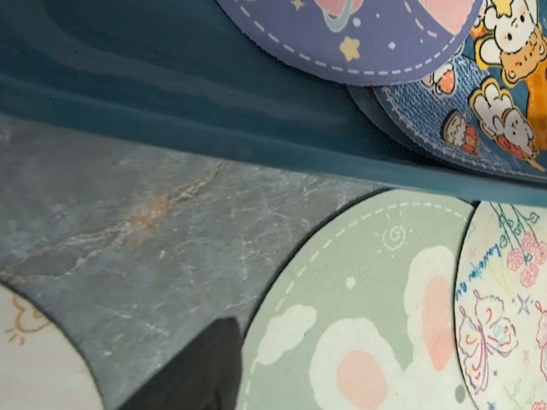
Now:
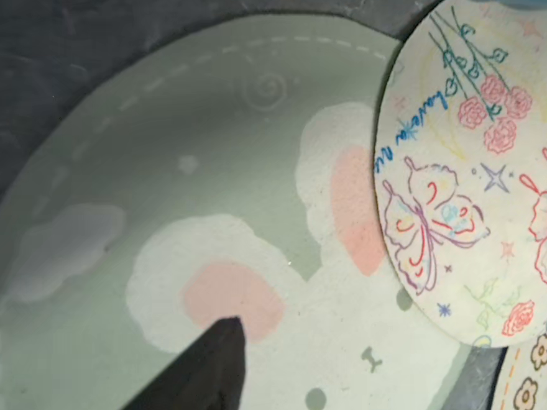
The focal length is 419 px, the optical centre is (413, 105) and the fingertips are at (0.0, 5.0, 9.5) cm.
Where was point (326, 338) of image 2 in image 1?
out of view
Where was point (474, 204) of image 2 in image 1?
[511, 323]
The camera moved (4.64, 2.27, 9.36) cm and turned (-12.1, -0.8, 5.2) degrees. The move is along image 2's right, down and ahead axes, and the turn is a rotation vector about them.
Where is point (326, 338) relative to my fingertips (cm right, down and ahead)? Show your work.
Same point in image 1: out of view, so can't triangulate
Depth ≈ 15.7 cm
Right of the camera ≈ -3.3 cm
Down from the camera ≈ 8.2 cm
Offset = (right, down, depth) − fingertips = (-3.3, 8.2, 15.7) − (0.0, 5.0, 9.5) = (-3.3, 3.2, 6.2) cm
Would closing now pinch that exact spot? no
